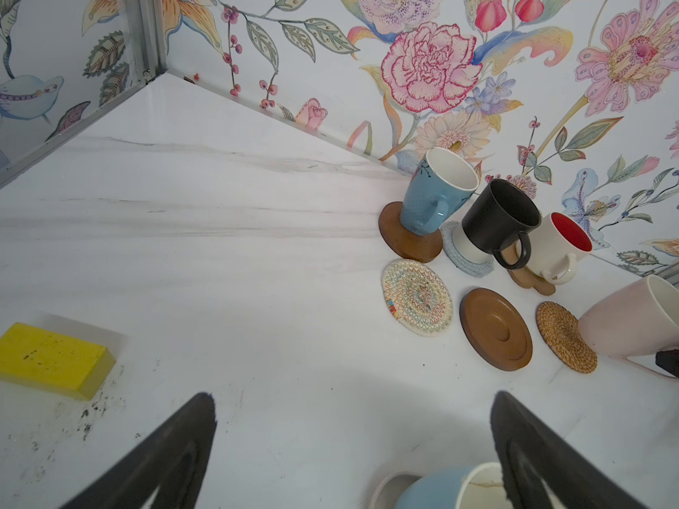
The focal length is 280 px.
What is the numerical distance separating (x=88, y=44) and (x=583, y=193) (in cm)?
88.6

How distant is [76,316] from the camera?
0.814 feet

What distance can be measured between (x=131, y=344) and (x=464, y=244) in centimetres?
42.4

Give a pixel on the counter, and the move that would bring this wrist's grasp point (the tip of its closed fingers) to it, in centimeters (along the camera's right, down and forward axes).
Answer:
[213,221], offset (-15.2, -8.5, 24.7)

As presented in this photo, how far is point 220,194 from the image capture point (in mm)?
367

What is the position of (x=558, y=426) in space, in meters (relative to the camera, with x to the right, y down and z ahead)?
(0.268, 0.196, 0.339)

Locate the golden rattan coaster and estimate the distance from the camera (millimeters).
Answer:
(565,337), 424 millimeters

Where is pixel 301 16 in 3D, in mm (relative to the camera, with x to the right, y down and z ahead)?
(-58, -343, 434)

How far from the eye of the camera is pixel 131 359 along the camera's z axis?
0.244 metres

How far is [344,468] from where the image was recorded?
247mm

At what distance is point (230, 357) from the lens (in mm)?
267

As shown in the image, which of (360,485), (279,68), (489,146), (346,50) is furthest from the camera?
(489,146)

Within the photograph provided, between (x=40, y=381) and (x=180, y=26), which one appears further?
(x=180, y=26)

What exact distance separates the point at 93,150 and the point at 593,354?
0.729m

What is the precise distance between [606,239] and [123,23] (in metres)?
1.022

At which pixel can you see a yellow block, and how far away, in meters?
[45,358], 0.205 meters

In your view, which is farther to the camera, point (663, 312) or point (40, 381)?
point (663, 312)

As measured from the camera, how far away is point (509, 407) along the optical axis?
85 millimetres

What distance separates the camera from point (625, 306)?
0.340 meters

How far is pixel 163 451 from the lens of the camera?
7.4cm
